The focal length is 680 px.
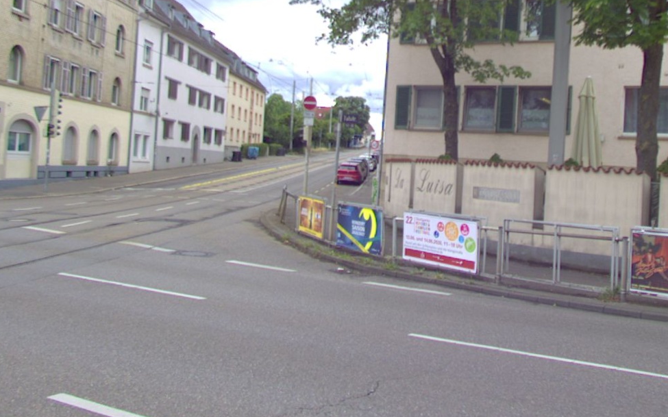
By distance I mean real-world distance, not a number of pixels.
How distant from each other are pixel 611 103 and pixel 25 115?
82.6ft

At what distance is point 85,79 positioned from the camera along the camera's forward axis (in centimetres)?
3700

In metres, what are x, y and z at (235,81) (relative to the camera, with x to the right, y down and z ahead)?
(-11.28, -14.25, 79.04)

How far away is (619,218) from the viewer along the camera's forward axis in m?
11.6

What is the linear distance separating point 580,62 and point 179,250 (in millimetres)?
13801

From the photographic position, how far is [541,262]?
13062mm

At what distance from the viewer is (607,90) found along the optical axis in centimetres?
2031

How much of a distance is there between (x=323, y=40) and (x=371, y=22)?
9.40 feet

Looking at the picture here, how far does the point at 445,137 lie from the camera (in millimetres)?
23152

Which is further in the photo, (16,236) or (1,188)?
(1,188)

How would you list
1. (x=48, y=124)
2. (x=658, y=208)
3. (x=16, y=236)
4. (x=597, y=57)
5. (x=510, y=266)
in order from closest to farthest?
(x=658, y=208) → (x=510, y=266) → (x=16, y=236) → (x=597, y=57) → (x=48, y=124)

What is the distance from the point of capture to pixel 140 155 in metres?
45.7

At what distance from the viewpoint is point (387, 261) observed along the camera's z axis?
520 inches

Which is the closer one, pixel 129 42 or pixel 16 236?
pixel 16 236

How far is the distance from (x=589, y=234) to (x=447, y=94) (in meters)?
13.8

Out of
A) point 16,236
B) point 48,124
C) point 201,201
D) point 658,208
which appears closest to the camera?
point 658,208

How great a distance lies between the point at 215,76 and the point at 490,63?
1646 inches

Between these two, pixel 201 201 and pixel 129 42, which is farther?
pixel 129 42

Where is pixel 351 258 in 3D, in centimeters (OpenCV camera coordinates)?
(37, 96, 1391)

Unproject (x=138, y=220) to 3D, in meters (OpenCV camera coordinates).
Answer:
(-5.54, 0.30, 20.18)

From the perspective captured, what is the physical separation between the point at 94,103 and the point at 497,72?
26.4 meters

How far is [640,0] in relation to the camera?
10.9m

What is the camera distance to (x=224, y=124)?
64.7 m
